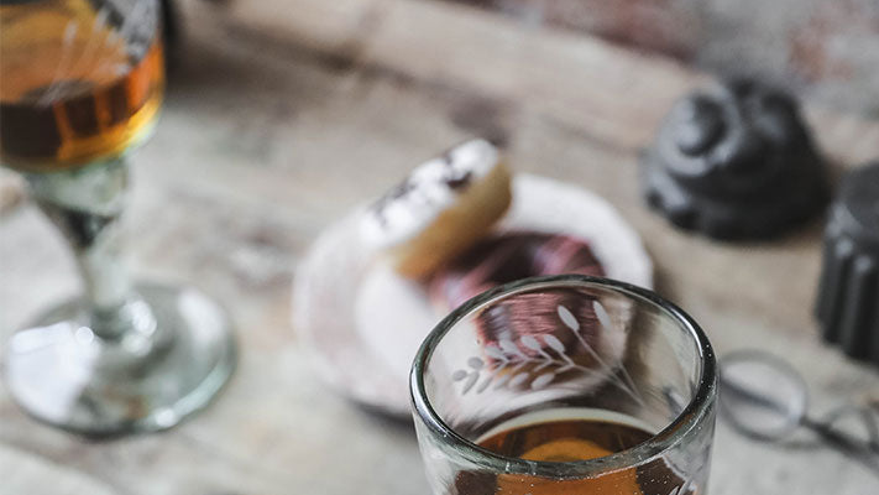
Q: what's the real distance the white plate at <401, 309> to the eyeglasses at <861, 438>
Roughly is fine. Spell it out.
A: one hundred sixty-three millimetres
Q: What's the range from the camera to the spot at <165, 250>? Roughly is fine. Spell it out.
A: eight hundred eighty-seven millimetres
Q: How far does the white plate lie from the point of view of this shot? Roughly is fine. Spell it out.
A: eight hundred forty-six millimetres
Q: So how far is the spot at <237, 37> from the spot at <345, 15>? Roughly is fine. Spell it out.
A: forty-four millimetres
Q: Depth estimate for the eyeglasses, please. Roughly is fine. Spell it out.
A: eight hundred twenty millimetres
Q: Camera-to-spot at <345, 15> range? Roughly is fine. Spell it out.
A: nine hundred eighty-three millimetres
